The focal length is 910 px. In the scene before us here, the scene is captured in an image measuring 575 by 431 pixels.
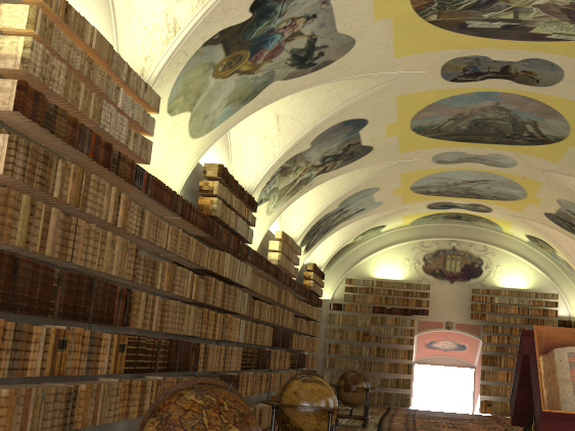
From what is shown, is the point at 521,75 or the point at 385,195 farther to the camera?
the point at 385,195

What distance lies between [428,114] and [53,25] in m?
13.4

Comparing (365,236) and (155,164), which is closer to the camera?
(155,164)

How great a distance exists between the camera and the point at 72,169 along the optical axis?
368 inches

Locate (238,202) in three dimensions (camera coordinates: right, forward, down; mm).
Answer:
(-932, 17630, -253)

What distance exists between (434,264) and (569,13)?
23.0 meters

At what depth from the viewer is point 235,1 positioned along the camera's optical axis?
1208 centimetres

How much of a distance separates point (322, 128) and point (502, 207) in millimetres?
14120

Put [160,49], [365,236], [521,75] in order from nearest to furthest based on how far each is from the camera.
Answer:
[160,49], [521,75], [365,236]

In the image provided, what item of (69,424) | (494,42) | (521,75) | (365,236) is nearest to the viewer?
(69,424)

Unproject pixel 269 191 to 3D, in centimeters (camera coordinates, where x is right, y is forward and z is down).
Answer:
(-41, 2107, -56)

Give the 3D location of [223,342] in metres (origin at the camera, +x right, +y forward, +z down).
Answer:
(-1.37, 19.98, 2.75)

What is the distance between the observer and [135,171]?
37.2 ft

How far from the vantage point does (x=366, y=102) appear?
18.9m

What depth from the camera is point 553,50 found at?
16.1 m

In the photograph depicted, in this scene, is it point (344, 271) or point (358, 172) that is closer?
point (358, 172)

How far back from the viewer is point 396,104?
64.4 feet

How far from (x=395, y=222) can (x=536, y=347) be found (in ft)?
97.5

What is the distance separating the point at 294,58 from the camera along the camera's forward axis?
1503cm

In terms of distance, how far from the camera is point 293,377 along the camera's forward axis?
12988 mm

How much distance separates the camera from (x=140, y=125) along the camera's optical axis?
1137 centimetres

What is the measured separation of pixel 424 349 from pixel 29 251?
30.7m

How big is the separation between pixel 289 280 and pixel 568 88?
10.5 meters
